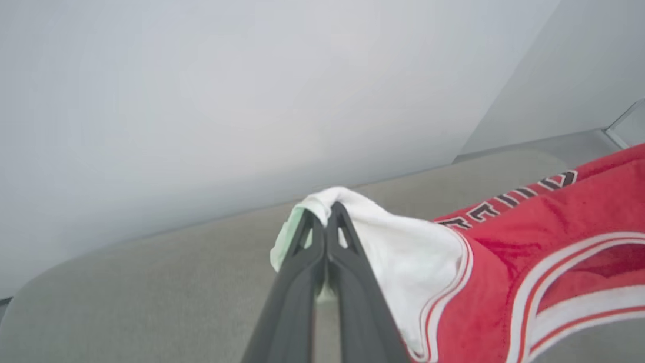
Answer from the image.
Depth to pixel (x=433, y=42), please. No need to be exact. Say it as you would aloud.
forty-six centimetres
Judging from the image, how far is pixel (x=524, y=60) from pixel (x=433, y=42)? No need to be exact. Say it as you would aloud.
twenty-five centimetres
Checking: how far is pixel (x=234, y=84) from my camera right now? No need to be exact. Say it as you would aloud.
forty-two centimetres
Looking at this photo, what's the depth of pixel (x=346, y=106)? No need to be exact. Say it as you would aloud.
fifty-three centimetres
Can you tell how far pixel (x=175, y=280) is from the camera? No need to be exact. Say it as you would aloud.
forty-two centimetres
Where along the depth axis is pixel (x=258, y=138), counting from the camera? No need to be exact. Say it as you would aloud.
fifty-three centimetres
